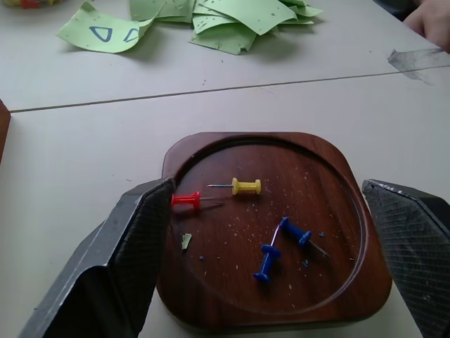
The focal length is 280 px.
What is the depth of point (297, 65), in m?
0.241
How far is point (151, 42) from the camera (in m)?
0.239
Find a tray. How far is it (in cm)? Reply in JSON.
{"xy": [213, 293], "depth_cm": 10.9}
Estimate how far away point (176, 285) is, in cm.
10.9
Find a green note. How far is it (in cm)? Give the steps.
Position in the image: (91, 29)
Endpoints: (68, 21), (140, 38)
Apparent size = sqrt((140 - 68)**2 + (38 - 21)**2) = 74 px
Physical size ~ 6.0 cm
Depth = focal length * physical size / apparent size = 280 * 6.0 / 74 = 22.7 cm
